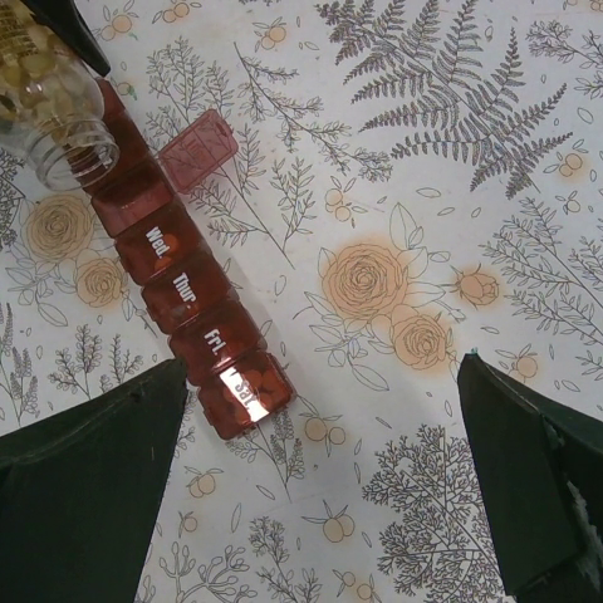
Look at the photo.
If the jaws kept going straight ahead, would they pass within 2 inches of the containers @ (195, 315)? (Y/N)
N

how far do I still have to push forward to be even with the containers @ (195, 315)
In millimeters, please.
63 millimeters

